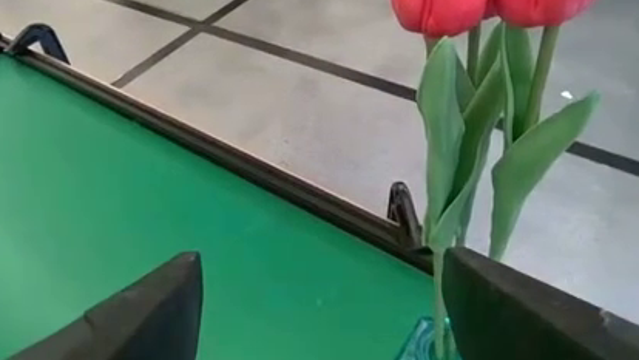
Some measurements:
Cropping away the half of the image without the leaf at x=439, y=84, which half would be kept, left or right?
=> right
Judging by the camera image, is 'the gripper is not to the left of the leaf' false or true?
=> false
